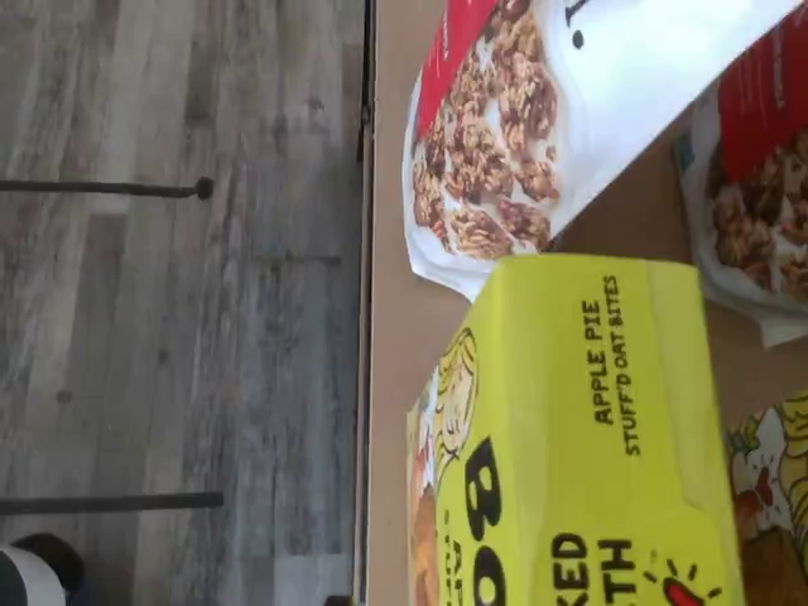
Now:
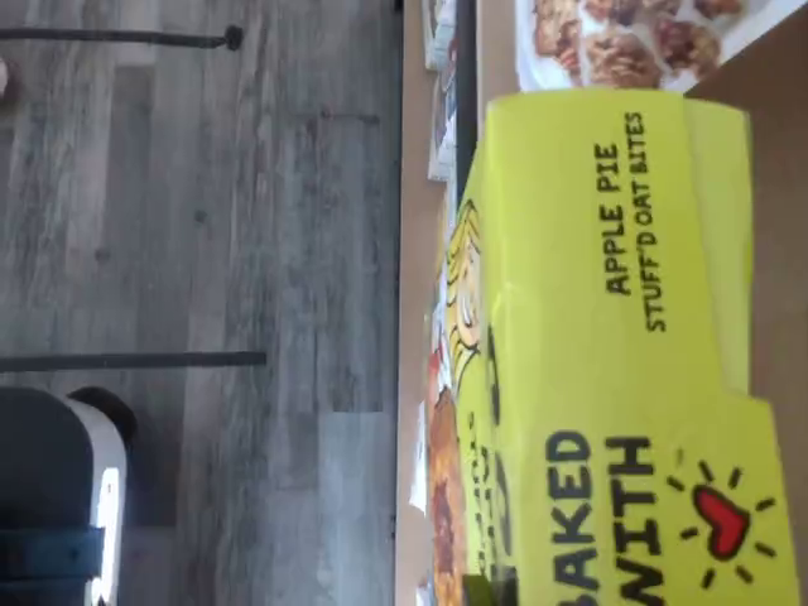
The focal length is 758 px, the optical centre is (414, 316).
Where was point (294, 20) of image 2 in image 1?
[262, 173]
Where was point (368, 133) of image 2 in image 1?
[329, 274]
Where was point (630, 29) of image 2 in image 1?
[480, 207]
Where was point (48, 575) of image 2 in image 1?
out of view
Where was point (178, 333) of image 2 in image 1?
[135, 476]
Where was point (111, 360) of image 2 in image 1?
[65, 504]
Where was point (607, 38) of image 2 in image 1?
[465, 213]
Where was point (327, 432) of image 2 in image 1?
[283, 577]
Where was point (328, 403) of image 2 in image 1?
[285, 546]
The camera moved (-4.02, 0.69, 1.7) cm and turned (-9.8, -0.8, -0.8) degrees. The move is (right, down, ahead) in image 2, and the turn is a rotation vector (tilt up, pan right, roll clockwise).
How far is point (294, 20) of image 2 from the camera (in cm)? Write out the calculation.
Same point in image 1: (262, 173)
Lens distortion: small
Without the rotation = (262, 173) rotated by (9.8, 0.8, 0.8) degrees = (269, 31)
Disparity in x = 269 - 294 = -25 px
Pixels from centre = 269 - 414 = -145 px
Depth = (focal length · move right - pixels from centre · move ahead) / disparity = (758 · (-4.02) - (-145) · 1.7) / (-25) = (-3047.16 - (-246.5)) / (-25) = -2800.66 / (-25) = 112.0 cm
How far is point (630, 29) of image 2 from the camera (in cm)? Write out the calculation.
Same point in image 1: (480, 207)
Lens distortion: small
Without the rotation = (480, 207) rotated by (9.8, 0.8, 0.8) degrees = (496, 71)
Disparity in x = 496 - 630 = -134 px
Pixels from centre = 496 - 414 = 82 px
Depth = (focal length · move right - pixels from centre · move ahead) / disparity = (758 · (-4.02) - 82 · 1.7) / (-134) = (-3047.16 - 139.4) / (-134) = -3186.56 / (-134) = 23.8 cm
